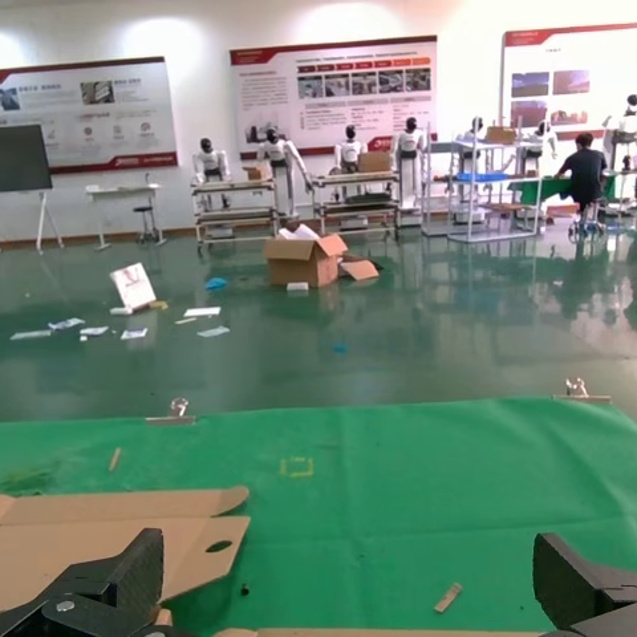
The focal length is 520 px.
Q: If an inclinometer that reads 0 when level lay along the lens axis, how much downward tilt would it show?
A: about 17 degrees
